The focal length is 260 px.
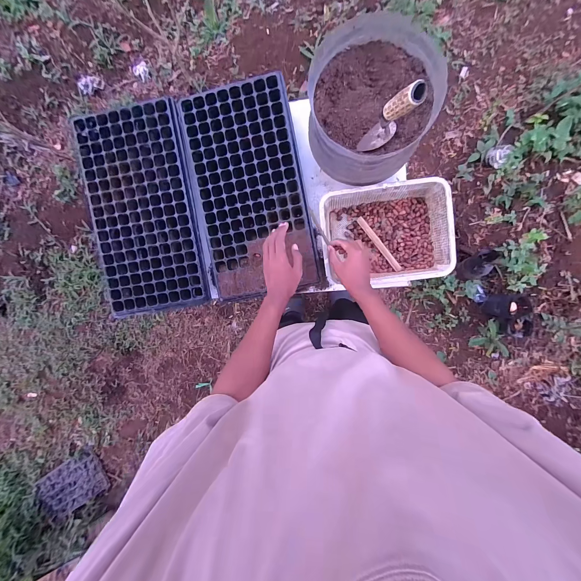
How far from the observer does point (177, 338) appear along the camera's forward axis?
1.565 m

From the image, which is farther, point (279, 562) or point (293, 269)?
point (293, 269)

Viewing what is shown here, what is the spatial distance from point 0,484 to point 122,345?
140.0 cm

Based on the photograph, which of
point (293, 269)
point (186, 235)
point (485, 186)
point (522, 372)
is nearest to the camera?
point (293, 269)

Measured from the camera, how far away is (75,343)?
164.2 cm

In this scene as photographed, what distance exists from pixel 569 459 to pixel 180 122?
867mm

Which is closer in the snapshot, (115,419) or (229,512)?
(229,512)

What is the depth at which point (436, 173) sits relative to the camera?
1294mm

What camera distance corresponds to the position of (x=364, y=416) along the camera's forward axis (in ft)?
0.799

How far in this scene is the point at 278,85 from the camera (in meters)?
0.621

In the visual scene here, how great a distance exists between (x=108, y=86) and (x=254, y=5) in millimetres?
931

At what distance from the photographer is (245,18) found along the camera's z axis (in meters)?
1.361

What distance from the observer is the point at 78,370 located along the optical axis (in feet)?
5.498

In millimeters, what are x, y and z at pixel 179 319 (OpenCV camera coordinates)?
(-669, 173, 1536)

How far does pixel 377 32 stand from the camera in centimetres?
48.2

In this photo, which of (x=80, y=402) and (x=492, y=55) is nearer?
(x=492, y=55)

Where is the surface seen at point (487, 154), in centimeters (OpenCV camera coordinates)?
(90.0, -62.3, 116.9)

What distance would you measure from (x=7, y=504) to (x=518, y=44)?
13.337 feet

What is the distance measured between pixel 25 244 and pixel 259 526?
211.9cm

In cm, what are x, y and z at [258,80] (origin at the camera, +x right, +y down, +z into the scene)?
(-7.8, -51.4, 62.6)

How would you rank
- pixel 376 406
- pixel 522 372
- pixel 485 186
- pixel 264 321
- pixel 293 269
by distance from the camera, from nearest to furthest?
pixel 376 406 < pixel 264 321 < pixel 293 269 < pixel 485 186 < pixel 522 372

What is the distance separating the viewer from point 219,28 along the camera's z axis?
1.383 meters

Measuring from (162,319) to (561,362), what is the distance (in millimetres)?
2182
